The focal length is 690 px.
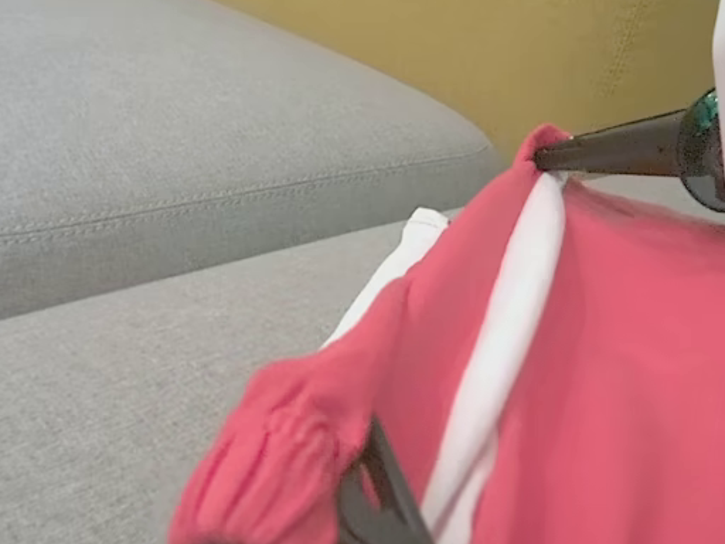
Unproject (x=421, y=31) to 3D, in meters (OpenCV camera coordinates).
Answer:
(0.062, -0.255, 0.792)

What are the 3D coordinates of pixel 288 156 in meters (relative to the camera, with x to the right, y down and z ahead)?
(-0.055, -0.083, 0.524)

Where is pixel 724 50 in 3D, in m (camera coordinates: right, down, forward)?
(0.125, -0.076, 0.258)

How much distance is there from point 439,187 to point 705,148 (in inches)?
12.61

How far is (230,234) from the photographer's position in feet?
1.563

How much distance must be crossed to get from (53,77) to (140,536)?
0.465m

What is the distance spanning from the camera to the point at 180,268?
454 millimetres

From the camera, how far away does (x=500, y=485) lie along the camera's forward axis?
0.475 ft

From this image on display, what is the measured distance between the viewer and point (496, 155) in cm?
68.0

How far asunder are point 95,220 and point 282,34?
1.564 ft

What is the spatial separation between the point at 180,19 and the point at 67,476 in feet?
2.219

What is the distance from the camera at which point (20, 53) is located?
22.69 inches

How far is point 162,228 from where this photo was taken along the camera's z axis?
0.448m

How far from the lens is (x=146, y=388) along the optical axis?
22.3 centimetres

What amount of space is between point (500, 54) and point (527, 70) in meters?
0.035

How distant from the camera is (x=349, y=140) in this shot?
1.861 ft

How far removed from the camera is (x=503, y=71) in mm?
718
